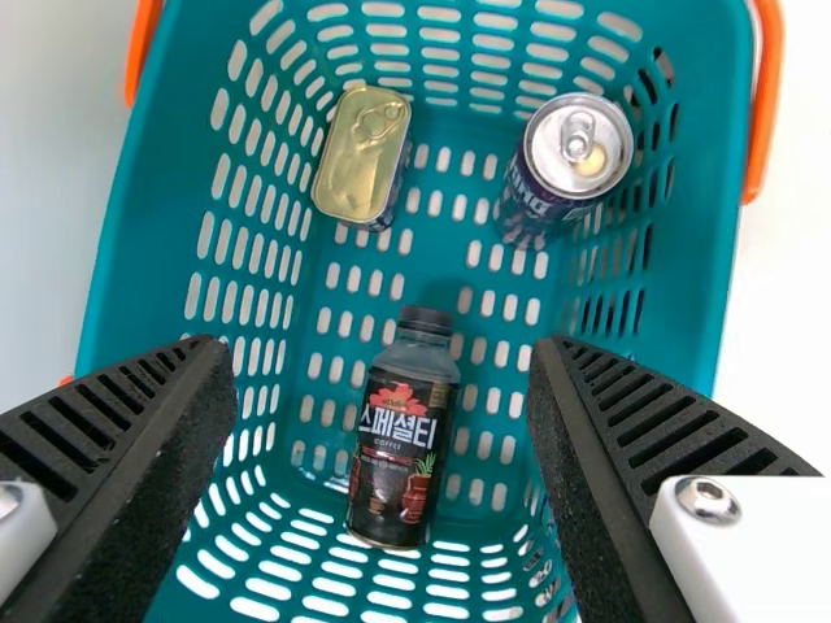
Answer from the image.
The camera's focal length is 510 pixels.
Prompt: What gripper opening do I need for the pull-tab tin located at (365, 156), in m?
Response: 0.06 m

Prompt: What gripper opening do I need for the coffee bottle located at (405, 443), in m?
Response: 0.06 m

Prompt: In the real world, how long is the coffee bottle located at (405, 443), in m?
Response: 0.16 m

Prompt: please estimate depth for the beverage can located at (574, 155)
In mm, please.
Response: 254 mm

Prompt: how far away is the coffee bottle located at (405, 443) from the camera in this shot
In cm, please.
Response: 33 cm

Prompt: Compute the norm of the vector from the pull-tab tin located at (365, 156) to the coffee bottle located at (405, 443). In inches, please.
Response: 8 in

